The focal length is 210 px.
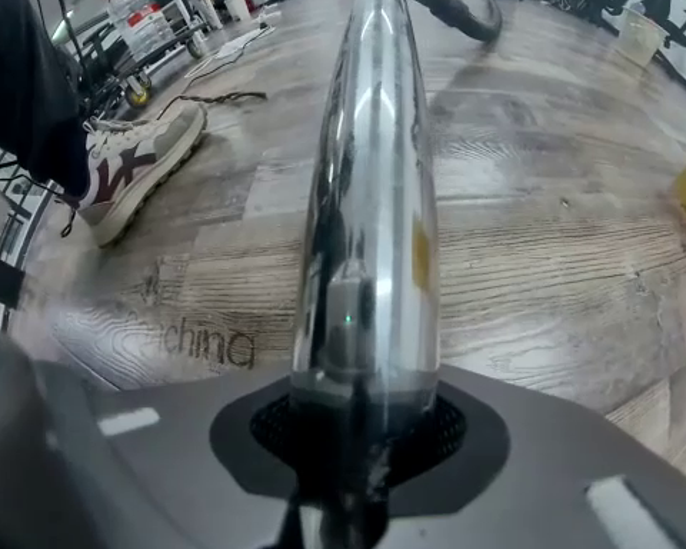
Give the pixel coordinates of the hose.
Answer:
[459,9]

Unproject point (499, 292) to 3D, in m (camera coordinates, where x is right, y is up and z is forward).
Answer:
(0.114, -0.015, 0.135)

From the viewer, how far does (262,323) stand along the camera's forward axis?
0.547 ft

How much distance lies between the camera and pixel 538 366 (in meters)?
0.11

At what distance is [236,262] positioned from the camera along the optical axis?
191mm

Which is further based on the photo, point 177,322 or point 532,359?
point 177,322

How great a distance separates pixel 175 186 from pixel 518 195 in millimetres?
430

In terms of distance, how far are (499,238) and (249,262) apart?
0.21 metres

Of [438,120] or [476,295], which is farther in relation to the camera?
[438,120]

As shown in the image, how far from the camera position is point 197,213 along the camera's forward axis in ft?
0.75

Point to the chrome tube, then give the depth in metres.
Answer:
(369, 152), 0.076 metres

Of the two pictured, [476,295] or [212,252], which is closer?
[476,295]

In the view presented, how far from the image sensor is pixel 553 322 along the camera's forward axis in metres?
0.12

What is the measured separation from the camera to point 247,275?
18.4cm

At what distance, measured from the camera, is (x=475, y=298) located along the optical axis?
0.14m

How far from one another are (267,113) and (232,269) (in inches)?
10.00

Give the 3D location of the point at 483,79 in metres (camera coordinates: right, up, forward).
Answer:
(0.216, 0.305, 0.215)

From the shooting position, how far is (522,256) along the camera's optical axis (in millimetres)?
137

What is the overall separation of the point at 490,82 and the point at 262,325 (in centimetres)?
44.5
